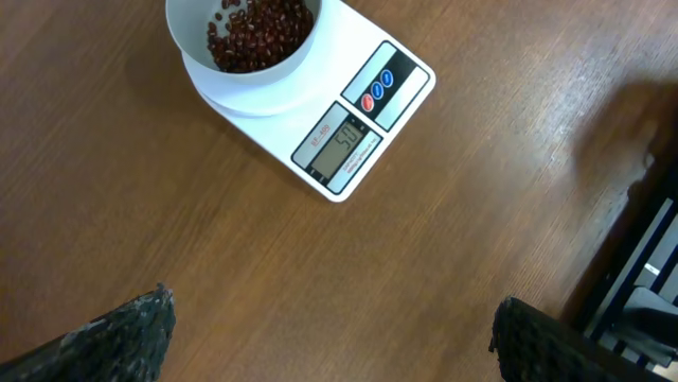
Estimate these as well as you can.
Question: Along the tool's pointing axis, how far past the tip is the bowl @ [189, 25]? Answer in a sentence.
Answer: The approach-axis offset between the TCP and the bowl @ [189, 25] is 24.1 cm.

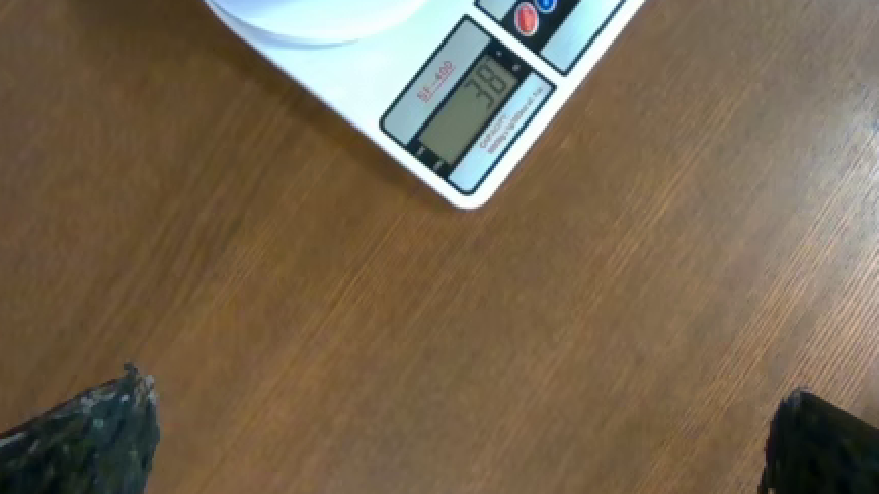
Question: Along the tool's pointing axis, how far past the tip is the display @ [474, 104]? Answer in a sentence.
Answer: The approach-axis offset between the TCP and the display @ [474, 104] is 22.7 cm.

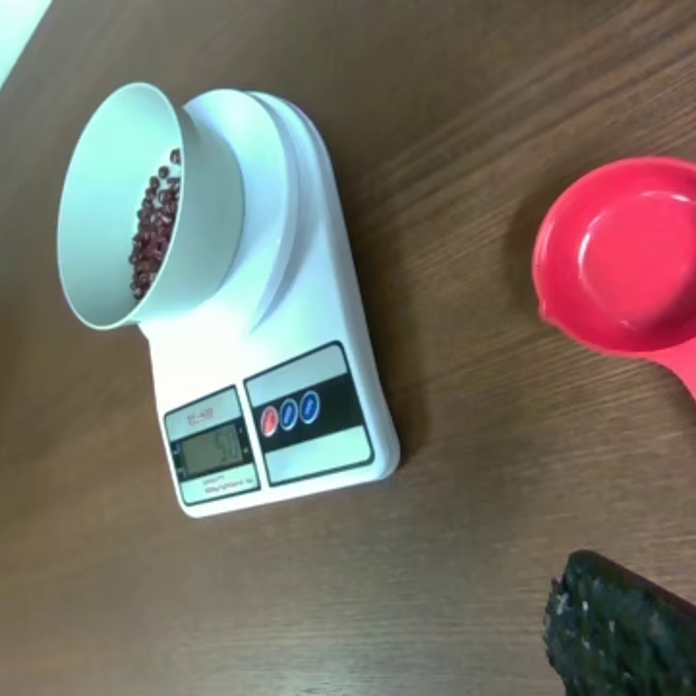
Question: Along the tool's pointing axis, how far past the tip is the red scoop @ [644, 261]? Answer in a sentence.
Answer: The approach-axis offset between the TCP and the red scoop @ [644, 261] is 11.9 cm.

